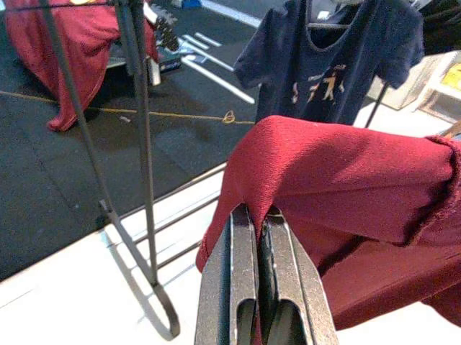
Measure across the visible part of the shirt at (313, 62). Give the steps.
Actual span ≈ 46.0 cm
Opposite edges: (236, 62), (418, 62)
Span in the image = 418 - 236 = 182 px
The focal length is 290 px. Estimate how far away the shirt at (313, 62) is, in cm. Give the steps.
Depth = focal length · actual span / span in the image = 290 · 46.0 / 182 = 73.3 cm
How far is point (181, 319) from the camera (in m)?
0.83
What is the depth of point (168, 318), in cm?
74.9
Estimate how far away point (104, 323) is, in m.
0.80
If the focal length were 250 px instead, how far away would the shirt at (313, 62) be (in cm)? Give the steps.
Depth = focal length · actual span / span in the image = 250 · 46.0 / 182 = 63.2 cm
